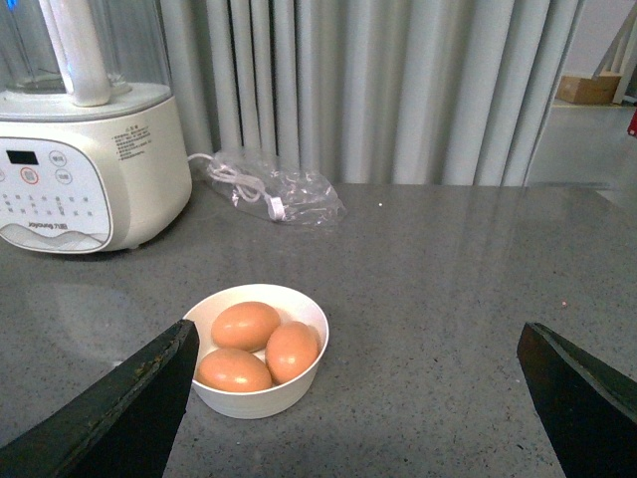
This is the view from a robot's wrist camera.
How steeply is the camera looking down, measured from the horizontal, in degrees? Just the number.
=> 30
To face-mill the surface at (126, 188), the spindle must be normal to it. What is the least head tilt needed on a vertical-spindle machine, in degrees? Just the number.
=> 88
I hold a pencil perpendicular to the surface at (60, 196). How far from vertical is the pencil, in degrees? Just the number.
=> 89
